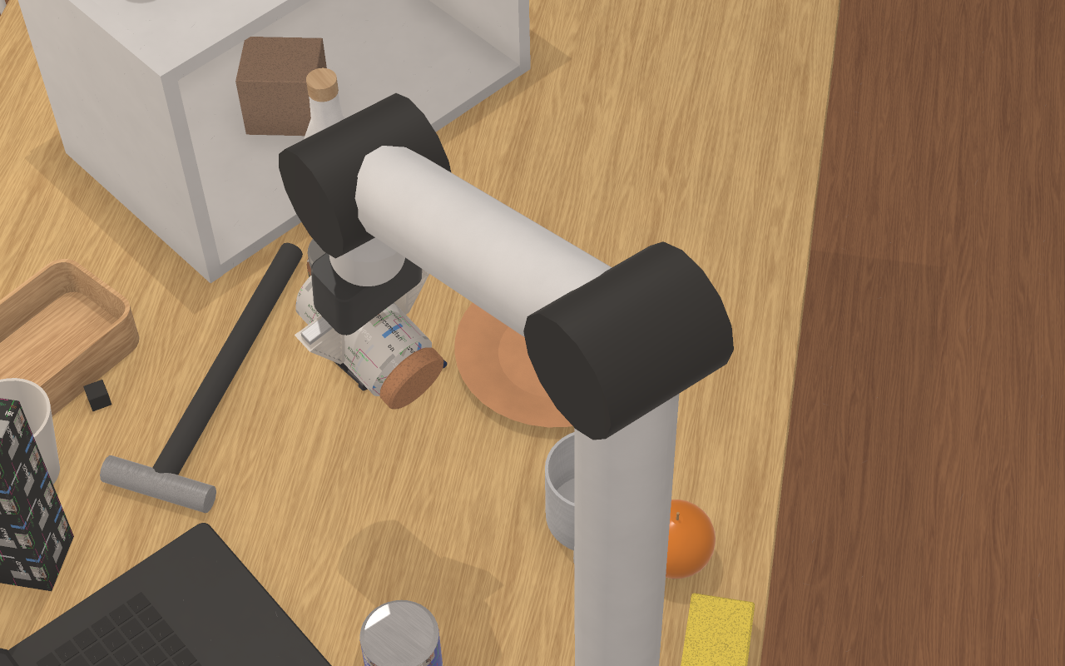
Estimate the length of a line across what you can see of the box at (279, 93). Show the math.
Physical span ≈ 10.7 cm
Edges: (279, 135), (281, 37)
Span in the image = √((281 − 279)² + (135 − 37)²) = 98 px
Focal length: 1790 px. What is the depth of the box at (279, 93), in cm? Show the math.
Depth = focal length × physical span ÷ span in the image = 1790 × 10.7 ÷ 98 = 195.4 cm
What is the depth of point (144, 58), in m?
1.674
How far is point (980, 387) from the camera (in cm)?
272.4
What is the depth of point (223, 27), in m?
1.700
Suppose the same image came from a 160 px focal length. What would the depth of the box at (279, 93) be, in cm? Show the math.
Depth = focal length × physical span ÷ span in the image = 160 × 10.7 ÷ 98 = 17.5 cm
